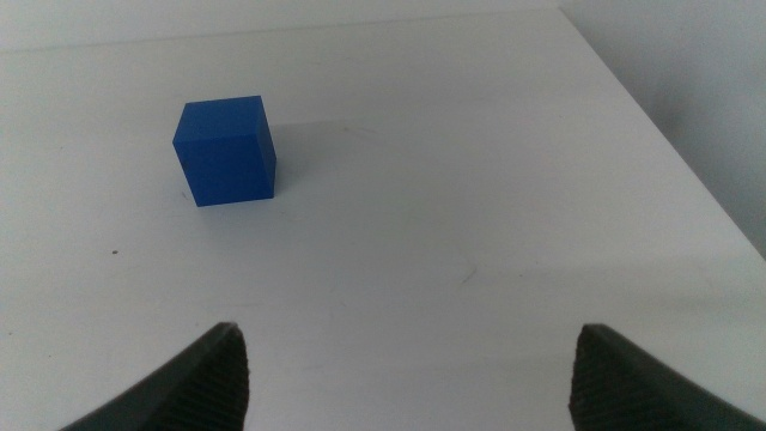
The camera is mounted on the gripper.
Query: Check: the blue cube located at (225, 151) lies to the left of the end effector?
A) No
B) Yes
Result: B
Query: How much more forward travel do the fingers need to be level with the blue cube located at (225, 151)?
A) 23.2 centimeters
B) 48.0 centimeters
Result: A
